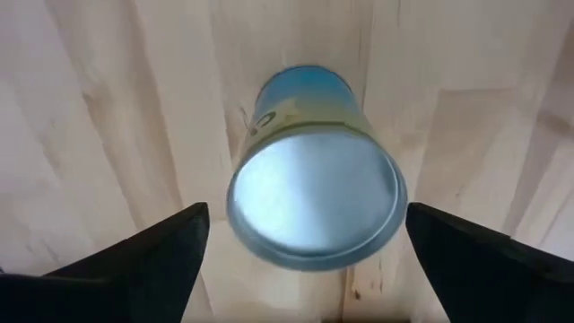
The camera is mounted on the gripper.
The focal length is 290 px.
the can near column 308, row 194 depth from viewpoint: 11.2 centimeters
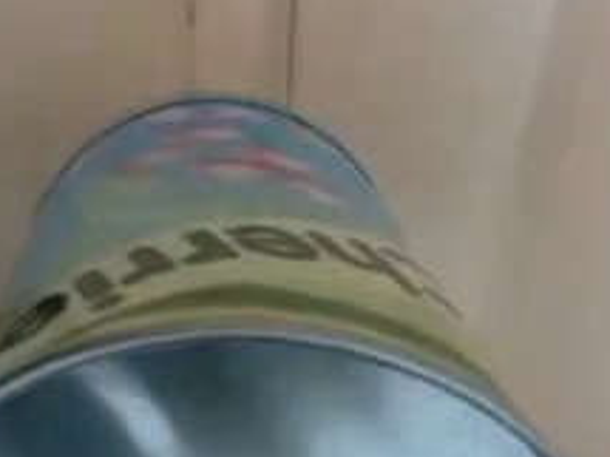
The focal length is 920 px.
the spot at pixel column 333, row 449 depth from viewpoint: 8.6 centimeters
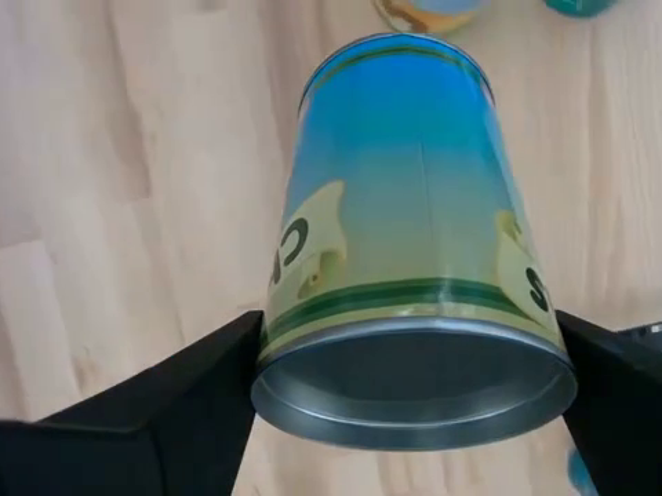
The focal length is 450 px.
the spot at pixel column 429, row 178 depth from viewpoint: 9.2 centimeters
